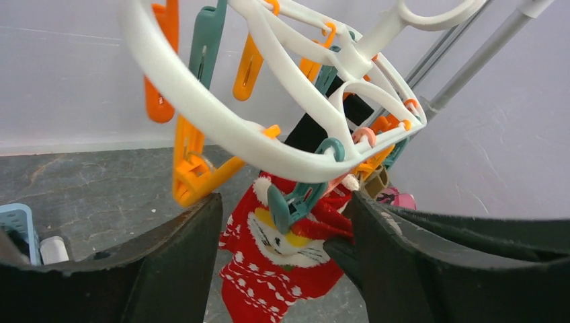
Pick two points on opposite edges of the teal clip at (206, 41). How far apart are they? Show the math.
Physical size ≈ 1.6 cm
Opposite edges: (192, 39), (219, 44)
Apparent size = √((219 − 192)² + (44 − 39)²) = 27 px
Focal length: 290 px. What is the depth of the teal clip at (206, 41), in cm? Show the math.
Depth = focal length × physical size / apparent size = 290 × 1.6 / 27 = 17.2 cm
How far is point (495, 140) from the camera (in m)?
0.646
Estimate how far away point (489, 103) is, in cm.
65.0
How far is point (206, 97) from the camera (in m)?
0.091
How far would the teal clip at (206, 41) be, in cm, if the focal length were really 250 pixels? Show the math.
Depth = focal length × physical size / apparent size = 250 × 1.6 / 27 = 14.8 cm
